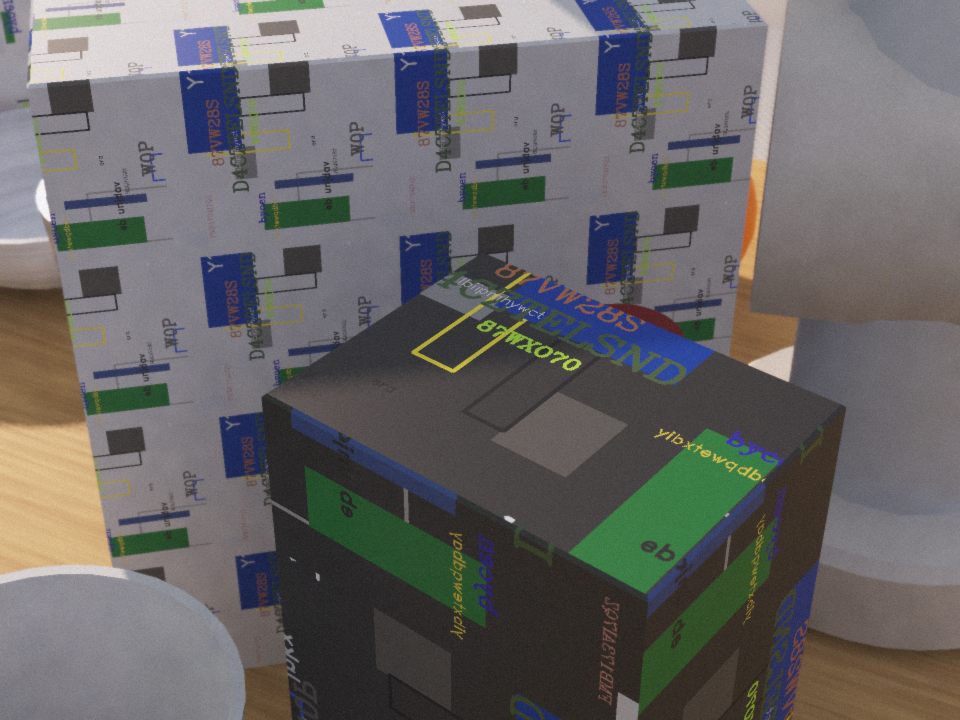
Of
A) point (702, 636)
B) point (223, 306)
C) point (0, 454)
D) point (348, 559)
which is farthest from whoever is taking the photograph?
point (0, 454)

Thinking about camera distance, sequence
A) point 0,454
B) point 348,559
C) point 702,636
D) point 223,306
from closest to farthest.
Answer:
point 702,636, point 348,559, point 223,306, point 0,454

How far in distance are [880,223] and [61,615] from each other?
231mm

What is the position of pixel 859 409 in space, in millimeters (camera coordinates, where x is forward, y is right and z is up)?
(466, 113, -15)

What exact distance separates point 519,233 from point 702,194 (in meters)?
0.049

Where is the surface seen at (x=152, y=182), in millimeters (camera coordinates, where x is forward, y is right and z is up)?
(375, -78, 42)

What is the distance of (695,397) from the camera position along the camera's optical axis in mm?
311

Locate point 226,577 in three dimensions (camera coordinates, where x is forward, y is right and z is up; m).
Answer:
(0.451, -0.073, -0.063)

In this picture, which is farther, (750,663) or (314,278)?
(314,278)

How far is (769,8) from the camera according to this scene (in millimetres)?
2800

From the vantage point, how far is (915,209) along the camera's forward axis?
1.348 feet

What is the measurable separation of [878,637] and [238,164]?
9.58 inches

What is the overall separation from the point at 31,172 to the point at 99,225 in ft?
1.105

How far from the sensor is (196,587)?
1.479ft

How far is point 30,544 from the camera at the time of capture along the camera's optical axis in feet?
1.705

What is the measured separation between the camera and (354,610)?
0.326 meters

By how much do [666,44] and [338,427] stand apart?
141 mm

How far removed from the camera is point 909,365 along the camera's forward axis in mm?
451

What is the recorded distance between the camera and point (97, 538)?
52.2 cm

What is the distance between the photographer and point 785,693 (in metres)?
0.351

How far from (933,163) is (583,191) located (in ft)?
0.300

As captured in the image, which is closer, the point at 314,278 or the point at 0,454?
the point at 314,278

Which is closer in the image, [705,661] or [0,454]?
[705,661]
